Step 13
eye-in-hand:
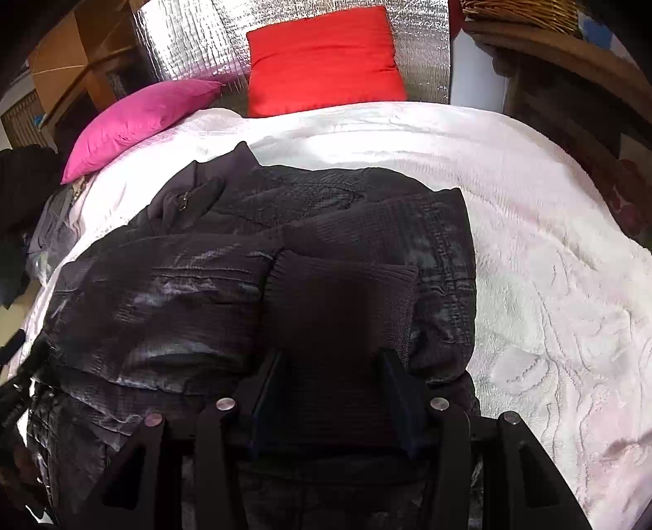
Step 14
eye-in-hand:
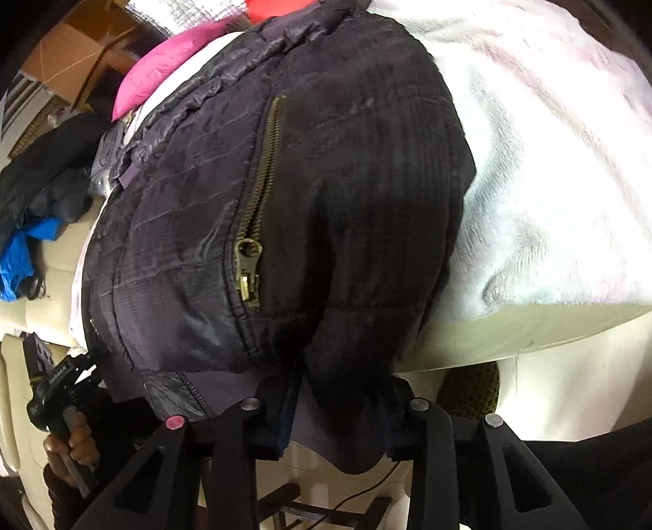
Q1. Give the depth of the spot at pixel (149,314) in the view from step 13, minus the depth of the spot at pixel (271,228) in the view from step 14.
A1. 0.9in

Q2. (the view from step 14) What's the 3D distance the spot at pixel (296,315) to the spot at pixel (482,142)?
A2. approx. 4.9in

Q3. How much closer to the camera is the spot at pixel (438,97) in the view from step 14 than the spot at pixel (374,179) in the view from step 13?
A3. 4.0in

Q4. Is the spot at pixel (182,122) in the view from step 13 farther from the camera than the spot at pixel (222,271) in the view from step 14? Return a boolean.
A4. true

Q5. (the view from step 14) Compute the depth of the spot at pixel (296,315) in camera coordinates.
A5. approx. 4.1in

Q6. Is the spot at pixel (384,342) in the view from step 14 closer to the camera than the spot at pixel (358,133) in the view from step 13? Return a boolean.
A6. true

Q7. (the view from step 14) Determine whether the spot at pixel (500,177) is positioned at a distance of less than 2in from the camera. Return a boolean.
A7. false

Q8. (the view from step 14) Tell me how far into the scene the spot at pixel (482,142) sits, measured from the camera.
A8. approx. 3.9in

